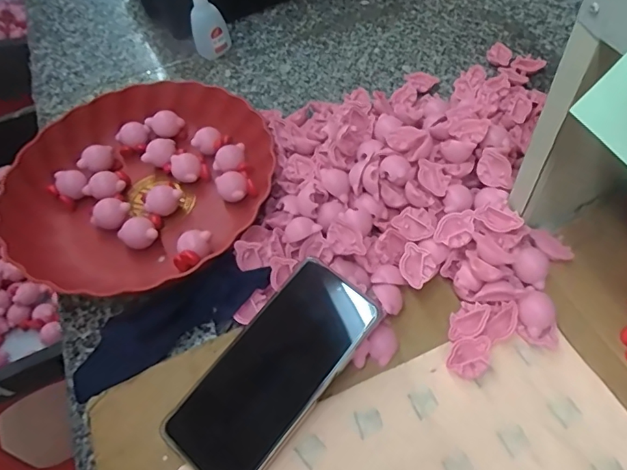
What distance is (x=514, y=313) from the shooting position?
0.37m

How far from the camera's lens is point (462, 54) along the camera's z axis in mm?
572

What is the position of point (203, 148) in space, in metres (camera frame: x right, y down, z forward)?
(-0.110, -0.089, 0.505)

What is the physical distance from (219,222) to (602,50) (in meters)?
0.36

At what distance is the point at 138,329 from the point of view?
42.0 cm

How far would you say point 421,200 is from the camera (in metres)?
0.40

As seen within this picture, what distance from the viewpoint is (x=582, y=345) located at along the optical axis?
14.36 inches

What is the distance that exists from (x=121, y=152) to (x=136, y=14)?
26.1 cm

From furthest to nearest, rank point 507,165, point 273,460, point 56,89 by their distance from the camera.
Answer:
point 56,89 → point 507,165 → point 273,460

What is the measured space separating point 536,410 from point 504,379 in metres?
0.03

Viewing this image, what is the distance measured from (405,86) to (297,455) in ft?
1.23

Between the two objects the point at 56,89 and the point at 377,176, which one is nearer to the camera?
the point at 377,176

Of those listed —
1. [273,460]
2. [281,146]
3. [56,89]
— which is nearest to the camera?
[273,460]

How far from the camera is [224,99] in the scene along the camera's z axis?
1.648 ft

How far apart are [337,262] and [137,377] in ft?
0.57

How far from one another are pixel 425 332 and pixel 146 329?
0.23 m

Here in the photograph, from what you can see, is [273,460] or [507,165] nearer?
[273,460]

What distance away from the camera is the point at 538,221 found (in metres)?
0.41

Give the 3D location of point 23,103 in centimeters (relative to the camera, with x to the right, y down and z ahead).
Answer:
(-45.3, -21.0, 80.0)

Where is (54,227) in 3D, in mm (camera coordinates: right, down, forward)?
(-234, -9, 472)

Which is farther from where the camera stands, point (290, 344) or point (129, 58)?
point (129, 58)

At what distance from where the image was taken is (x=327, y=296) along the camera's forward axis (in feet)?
1.25

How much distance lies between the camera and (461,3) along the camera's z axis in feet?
2.04
